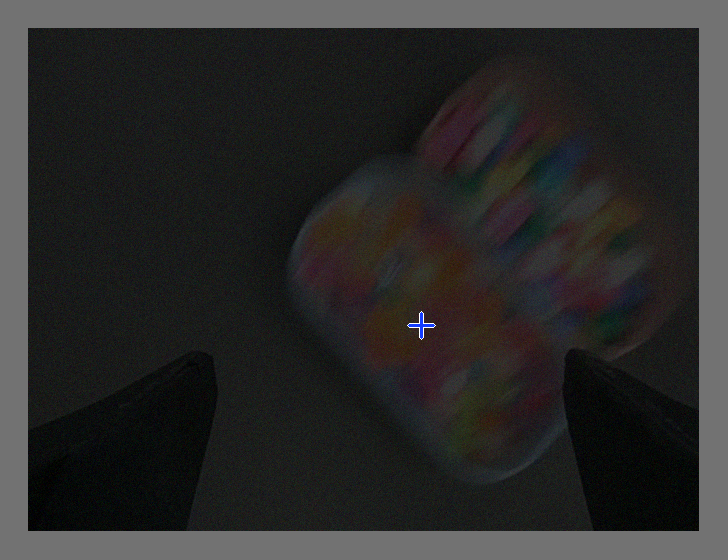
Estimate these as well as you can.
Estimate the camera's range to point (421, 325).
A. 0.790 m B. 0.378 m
B
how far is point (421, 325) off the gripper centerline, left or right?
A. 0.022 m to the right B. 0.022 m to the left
A
